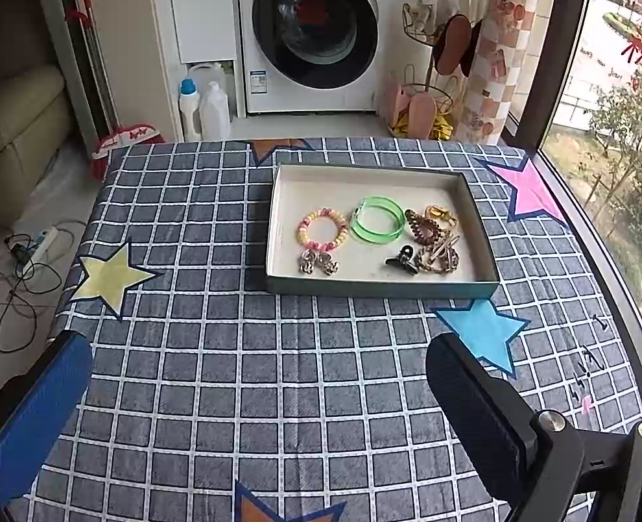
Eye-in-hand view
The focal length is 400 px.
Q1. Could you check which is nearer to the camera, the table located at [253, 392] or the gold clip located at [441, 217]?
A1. the table

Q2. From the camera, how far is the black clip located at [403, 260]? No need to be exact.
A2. 50cm

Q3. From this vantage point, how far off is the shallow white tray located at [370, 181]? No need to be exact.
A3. 60cm

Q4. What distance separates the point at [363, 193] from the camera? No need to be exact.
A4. 59cm

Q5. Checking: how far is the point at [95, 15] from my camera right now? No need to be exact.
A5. 92cm

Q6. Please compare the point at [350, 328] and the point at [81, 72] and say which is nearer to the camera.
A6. the point at [350, 328]

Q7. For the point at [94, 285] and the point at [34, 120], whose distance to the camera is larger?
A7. the point at [34, 120]

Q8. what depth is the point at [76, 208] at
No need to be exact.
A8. 128cm

